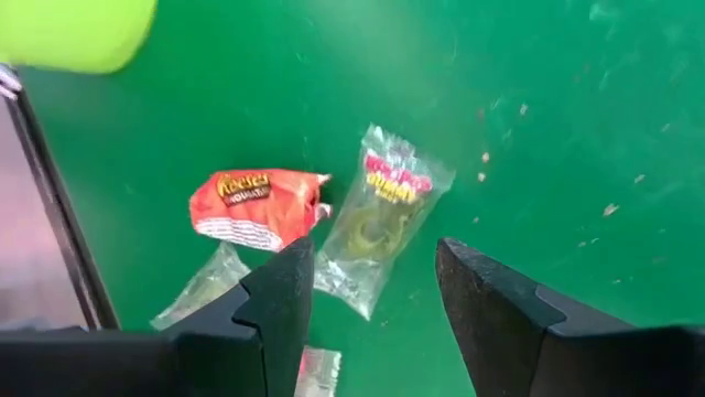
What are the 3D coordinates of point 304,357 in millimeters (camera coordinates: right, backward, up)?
(-22, -169, -76)

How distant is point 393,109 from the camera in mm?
149

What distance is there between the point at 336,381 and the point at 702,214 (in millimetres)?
149

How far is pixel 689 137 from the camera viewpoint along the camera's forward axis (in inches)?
4.26

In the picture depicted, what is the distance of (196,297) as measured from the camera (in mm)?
190

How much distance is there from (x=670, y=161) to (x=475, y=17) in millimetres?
81

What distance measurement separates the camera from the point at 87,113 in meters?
0.249

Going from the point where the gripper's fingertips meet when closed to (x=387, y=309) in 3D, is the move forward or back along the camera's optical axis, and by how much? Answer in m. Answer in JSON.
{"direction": "forward", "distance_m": 0.044}

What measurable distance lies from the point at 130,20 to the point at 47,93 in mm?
127

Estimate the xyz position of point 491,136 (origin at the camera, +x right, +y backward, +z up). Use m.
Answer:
(0.052, -0.133, 0.022)

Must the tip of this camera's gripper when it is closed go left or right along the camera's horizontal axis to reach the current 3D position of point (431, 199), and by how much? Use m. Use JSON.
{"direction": "right", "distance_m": 0.021}

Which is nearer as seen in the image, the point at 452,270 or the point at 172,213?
the point at 452,270

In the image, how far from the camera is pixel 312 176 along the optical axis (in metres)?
0.160

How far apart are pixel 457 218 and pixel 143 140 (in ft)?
0.639

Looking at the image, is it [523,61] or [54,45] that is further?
[54,45]

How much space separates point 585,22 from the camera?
119 mm

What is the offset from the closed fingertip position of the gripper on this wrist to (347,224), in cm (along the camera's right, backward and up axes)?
(-1.2, -4.6, 0.7)

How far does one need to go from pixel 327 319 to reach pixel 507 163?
0.103 m

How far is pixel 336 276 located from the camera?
15.5cm

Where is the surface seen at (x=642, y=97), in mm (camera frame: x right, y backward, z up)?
(93, -113, 31)

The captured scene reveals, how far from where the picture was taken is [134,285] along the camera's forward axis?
230 millimetres

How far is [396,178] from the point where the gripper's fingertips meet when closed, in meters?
0.042

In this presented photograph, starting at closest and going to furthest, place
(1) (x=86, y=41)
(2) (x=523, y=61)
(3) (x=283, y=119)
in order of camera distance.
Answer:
1. (2) (x=523, y=61)
2. (3) (x=283, y=119)
3. (1) (x=86, y=41)

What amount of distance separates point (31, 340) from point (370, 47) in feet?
0.482

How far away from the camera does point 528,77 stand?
12.7cm

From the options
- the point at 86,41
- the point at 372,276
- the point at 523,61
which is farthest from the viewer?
the point at 86,41
